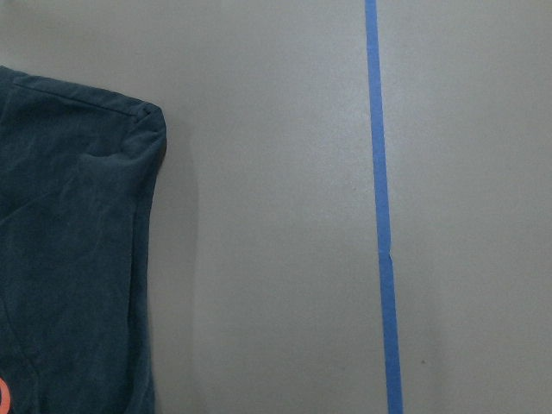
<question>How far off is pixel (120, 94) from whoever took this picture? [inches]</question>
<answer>It's about 14.0 inches away.</answer>
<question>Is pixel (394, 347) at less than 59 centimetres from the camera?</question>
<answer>yes</answer>
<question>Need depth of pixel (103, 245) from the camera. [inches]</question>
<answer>Estimated at 11.9 inches.</answer>
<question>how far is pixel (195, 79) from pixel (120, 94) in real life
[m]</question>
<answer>0.068 metres or so.</answer>
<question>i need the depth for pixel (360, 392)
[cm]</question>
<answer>That's 27.2 centimetres.</answer>
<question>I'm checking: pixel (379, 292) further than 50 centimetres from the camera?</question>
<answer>no</answer>
